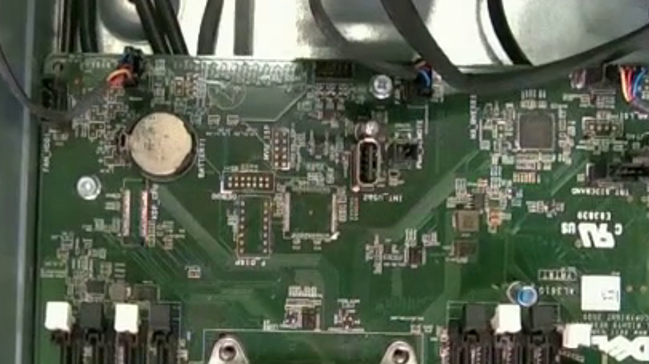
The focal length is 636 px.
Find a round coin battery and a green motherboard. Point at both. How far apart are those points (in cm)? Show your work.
Round coin battery: at (159, 141), depth ≈ 20.2 cm
Green motherboard: at (297, 162), depth ≈ 20.9 cm
Difference across the image ≈ 4.5 cm
Depth difference = 20.9 - 20.2 = 0.7 cm
Distance = √(difference across the image² + depth difference²) = √(4.5² + 0.7²) = 4.6 cm
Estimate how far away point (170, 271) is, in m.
0.207
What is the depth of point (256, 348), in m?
0.207
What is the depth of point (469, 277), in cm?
20.9
